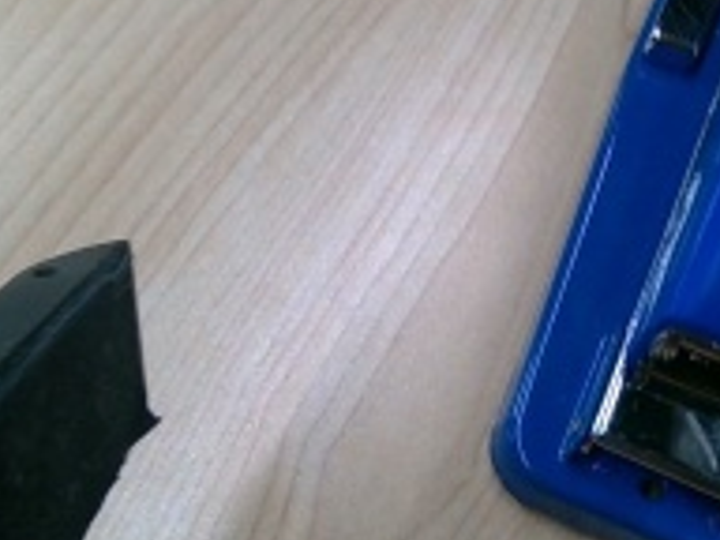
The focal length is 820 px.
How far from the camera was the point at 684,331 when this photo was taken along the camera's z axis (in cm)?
11.1

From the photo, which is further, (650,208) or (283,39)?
(283,39)

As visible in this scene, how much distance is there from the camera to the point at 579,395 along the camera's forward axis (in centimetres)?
12.6

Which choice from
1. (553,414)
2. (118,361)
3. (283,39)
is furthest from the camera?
(283,39)

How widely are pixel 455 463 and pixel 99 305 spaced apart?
0.069 metres

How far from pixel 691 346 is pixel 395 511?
0.053 meters

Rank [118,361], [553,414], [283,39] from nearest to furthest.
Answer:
[118,361]
[553,414]
[283,39]

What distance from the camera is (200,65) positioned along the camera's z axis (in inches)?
6.75

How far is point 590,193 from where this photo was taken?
14.2cm

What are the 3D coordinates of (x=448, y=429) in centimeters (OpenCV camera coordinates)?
(1.5, 2.7, 13.6)

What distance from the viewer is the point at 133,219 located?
6.17 inches

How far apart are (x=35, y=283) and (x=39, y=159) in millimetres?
83

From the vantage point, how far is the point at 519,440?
0.124 metres

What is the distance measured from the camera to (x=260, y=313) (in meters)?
0.147

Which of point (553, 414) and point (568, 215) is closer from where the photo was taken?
point (553, 414)

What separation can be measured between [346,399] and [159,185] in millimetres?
56

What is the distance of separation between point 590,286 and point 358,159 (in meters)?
0.052

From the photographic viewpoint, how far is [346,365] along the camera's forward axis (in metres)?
0.142

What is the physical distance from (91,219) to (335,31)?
2.49 inches

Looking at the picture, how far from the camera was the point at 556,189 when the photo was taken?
154mm

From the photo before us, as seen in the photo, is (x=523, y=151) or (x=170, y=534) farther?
(x=523, y=151)

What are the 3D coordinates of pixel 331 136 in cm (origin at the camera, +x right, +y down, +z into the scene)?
(-0.5, -2.6, 16.2)

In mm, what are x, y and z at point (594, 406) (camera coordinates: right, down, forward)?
(36, 21, 122)
